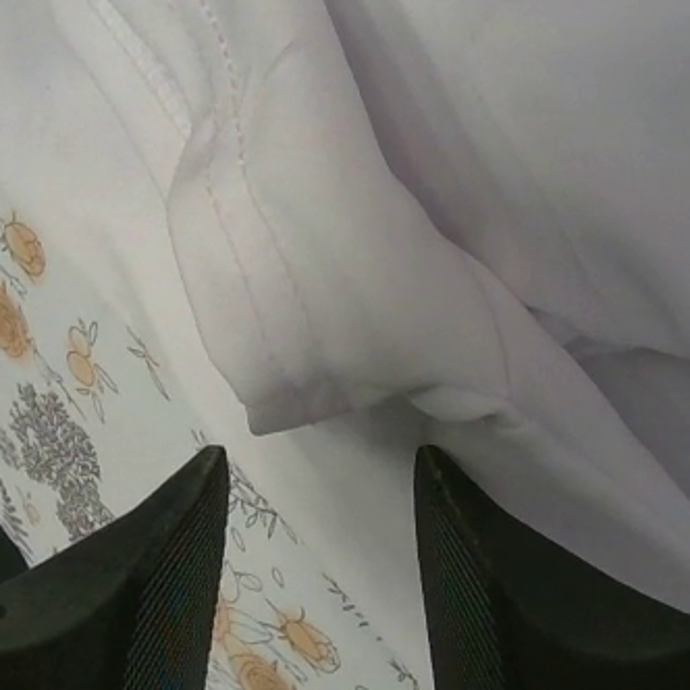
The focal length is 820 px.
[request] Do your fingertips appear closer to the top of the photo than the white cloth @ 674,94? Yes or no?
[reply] no
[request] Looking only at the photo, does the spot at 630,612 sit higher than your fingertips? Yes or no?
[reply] no
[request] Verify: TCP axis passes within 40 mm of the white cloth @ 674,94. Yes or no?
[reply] no
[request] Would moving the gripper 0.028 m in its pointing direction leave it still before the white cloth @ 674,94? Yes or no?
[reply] no
